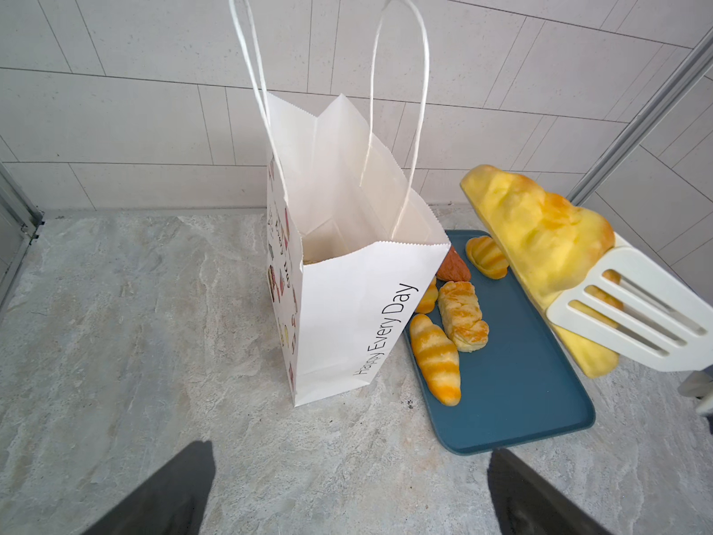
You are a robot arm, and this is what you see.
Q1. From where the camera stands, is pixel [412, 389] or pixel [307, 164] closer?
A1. pixel [307, 164]

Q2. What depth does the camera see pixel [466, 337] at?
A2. approximately 450 mm

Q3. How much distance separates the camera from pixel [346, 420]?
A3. approximately 390 mm

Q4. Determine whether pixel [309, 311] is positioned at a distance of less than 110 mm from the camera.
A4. no

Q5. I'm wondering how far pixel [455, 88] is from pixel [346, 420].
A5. approximately 543 mm

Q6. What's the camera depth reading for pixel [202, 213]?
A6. approximately 561 mm

